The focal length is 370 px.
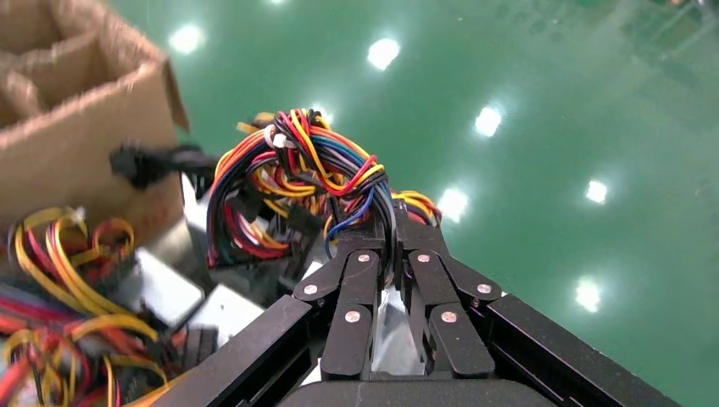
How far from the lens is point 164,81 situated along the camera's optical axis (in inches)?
14.30

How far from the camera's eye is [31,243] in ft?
0.810

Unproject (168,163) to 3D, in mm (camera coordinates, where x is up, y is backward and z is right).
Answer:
(38, -317, -167)

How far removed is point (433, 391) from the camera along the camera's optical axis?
0.212 feet

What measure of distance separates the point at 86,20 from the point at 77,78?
57mm

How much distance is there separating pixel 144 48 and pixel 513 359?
40.4 cm

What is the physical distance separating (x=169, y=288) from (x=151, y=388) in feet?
0.246

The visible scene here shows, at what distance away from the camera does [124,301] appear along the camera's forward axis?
10.69 inches

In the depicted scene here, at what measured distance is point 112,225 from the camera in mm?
314

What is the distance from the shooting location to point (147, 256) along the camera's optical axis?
29.5 centimetres

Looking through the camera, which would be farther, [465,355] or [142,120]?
[142,120]

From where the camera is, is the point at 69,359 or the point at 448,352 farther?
the point at 69,359

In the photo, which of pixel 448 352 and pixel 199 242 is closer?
pixel 448 352

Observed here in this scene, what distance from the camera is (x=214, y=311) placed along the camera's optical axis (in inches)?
10.77

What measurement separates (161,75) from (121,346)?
0.818 ft

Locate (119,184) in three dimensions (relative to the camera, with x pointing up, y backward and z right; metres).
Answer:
(0.024, -0.374, -0.247)

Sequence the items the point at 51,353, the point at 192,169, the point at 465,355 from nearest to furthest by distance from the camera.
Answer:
1. the point at 465,355
2. the point at 51,353
3. the point at 192,169

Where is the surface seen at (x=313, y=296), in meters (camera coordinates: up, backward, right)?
(-0.024, -0.100, -0.013)

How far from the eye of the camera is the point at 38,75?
0.335m

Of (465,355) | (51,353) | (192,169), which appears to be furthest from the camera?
(192,169)

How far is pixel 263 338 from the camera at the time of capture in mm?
84

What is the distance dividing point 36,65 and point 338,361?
1.363ft

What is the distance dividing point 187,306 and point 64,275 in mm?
81
